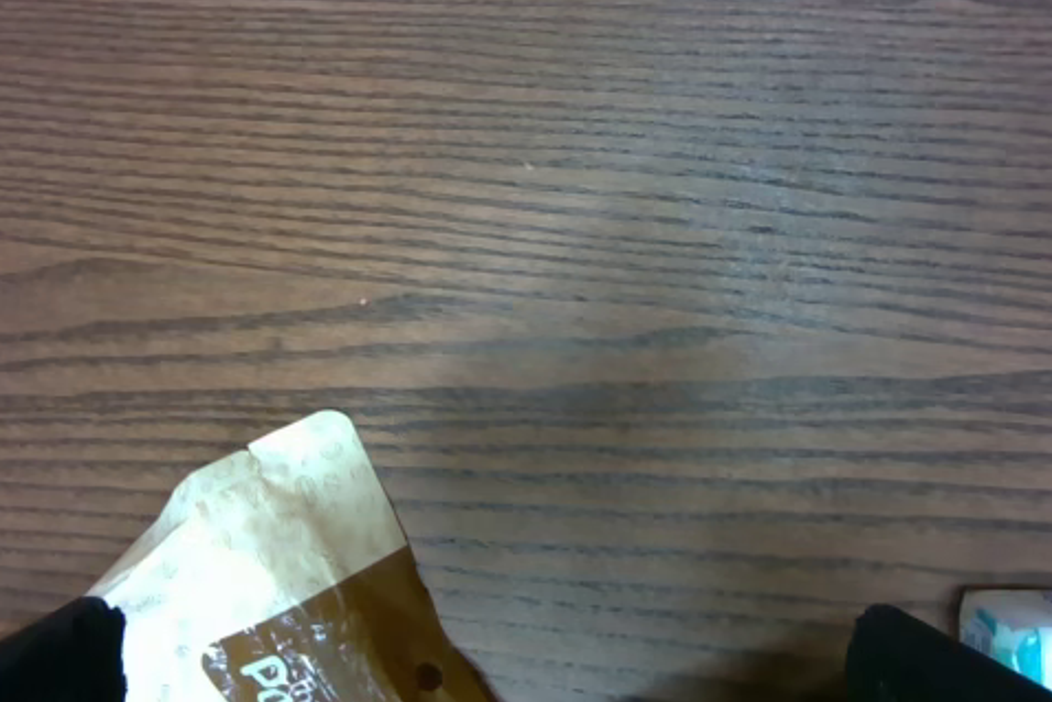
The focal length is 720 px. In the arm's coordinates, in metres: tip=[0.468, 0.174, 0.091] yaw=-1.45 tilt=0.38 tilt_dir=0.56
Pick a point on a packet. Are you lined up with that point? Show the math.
Packet: pixel (300, 678)
Where the gripper would land: (569, 480)
Offset right in the image ≈ -0.068 m
Offset up in the image ≈ -0.050 m
Image right, in the arm's axes = (cos(yaw), sin(yaw)) = (cos(-1.45), sin(-1.45)) = (0.121, -0.993)
Image up, in the arm's axes = (-sin(yaw), cos(yaw)) = (0.993, 0.121)
Move = offset right × image right + offset up × image up = -0.068 × (0.121, -0.993) + (-0.050) × (0.993, 0.121) = (-0.058, 0.061) m
New position = tip + move = (0.468, 0.174) + (-0.058, 0.061) = (0.410, 0.235) m
Length of the move = √((-0.058)² + 0.061²) = 0.084 m
Lined up (within 0.02 m)? 0.084 ≥ 0.02, so no
